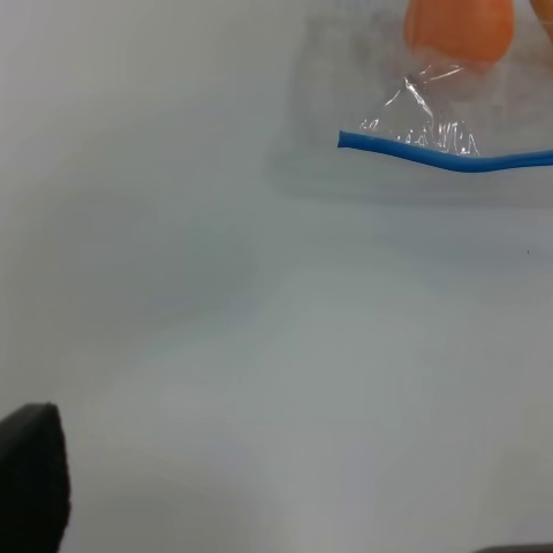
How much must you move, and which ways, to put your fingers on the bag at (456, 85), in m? Right by 0.111 m; up by 0.005 m; forward by 0.433 m.
